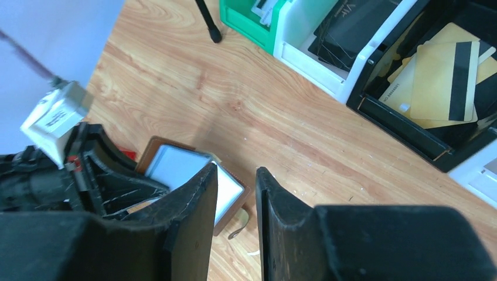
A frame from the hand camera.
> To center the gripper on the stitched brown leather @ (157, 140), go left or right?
left
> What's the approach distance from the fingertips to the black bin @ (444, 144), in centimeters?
about 6.4 centimeters
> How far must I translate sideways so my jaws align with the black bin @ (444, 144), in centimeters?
right: 19.2 centimeters
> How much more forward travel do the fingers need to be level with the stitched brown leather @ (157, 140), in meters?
about 0.107 meters
